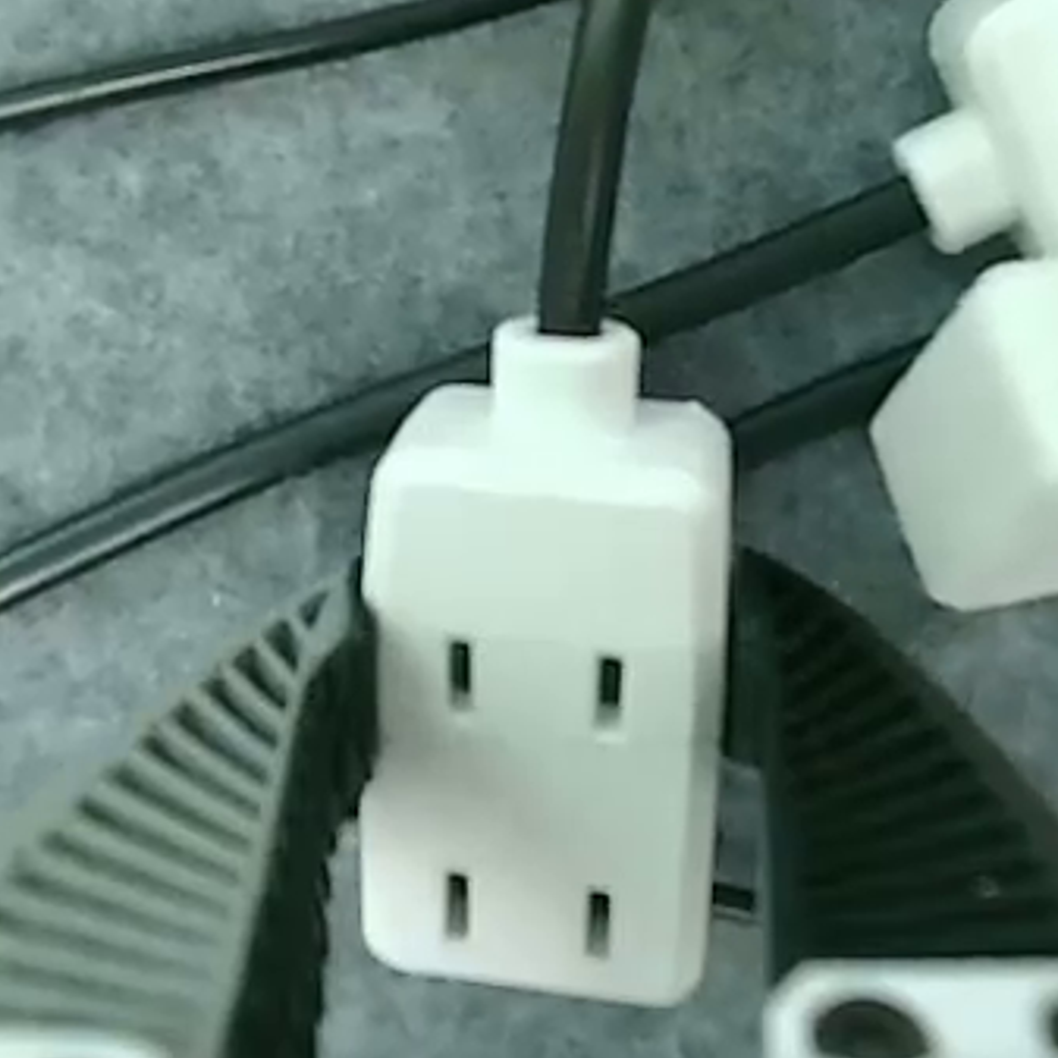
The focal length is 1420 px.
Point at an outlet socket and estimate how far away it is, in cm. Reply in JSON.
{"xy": [541, 685], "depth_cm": 11.1}
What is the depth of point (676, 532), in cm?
10.6
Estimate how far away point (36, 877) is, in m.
0.087
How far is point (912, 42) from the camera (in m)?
0.122
